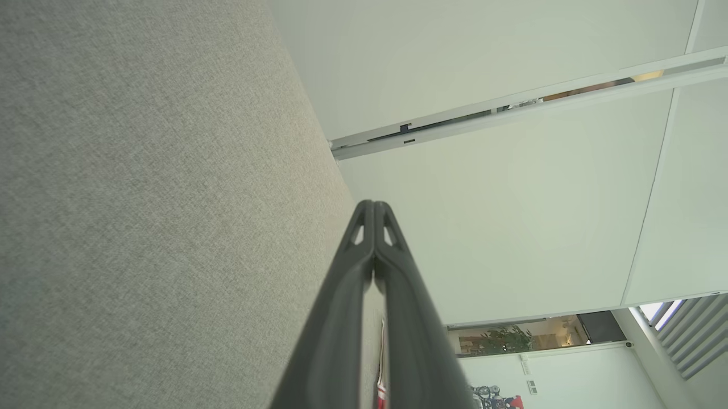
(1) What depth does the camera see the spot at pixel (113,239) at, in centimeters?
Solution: It's 14.5 cm away.
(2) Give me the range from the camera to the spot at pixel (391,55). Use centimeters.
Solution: The camera is 73.5 cm from the spot at pixel (391,55).
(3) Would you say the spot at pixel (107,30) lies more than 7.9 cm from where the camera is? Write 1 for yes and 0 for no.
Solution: 1
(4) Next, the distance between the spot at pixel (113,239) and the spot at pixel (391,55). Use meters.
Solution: Roughly 0.742 m.
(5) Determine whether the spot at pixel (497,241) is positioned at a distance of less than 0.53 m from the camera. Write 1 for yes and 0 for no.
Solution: 0
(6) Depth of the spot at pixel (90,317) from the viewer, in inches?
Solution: Estimated at 5.2 in.
